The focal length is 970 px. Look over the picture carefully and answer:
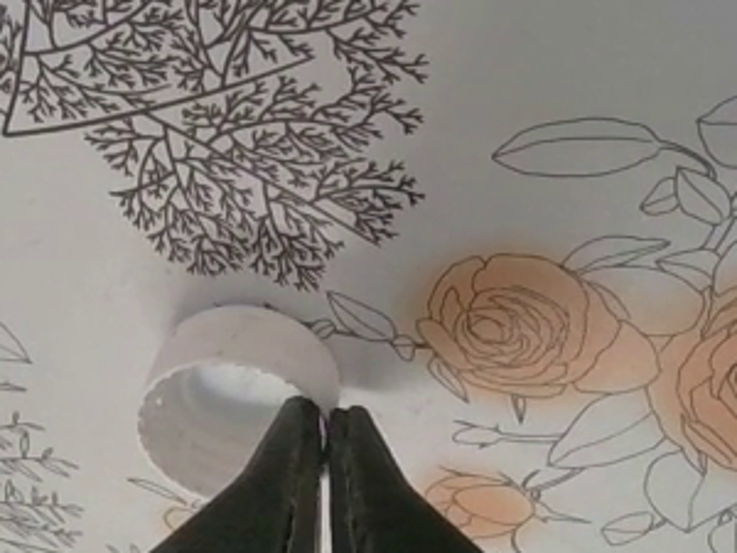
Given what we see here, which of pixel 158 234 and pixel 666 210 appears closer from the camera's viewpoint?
pixel 666 210

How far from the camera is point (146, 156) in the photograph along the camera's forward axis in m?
0.14

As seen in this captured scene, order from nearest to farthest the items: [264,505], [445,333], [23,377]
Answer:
[264,505]
[445,333]
[23,377]

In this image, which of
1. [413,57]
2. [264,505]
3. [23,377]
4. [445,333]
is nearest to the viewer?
[264,505]

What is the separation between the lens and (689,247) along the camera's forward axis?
0.13 m

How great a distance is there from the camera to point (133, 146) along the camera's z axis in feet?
0.45

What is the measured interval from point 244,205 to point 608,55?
0.05 meters

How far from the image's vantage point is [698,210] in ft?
0.41

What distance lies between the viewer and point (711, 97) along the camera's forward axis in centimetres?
11.6

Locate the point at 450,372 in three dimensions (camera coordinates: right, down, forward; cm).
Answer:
(1.3, 1.5, 14.9)

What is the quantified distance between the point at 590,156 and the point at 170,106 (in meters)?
0.06

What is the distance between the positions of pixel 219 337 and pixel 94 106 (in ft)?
0.13

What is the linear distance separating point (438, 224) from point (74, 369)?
0.07 meters

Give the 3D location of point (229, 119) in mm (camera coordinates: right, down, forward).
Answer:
(-19, -21, 132)

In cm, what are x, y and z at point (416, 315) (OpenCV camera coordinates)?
(0.7, 0.6, 14.4)

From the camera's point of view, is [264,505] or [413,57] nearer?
[264,505]

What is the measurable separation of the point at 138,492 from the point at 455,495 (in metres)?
0.06

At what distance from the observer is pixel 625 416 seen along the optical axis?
0.15 m

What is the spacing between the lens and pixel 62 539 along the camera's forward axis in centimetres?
19.8

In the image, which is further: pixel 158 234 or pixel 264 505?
pixel 158 234

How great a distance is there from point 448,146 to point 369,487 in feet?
0.15

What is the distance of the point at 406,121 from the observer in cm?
12.6

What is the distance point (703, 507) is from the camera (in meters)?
0.15
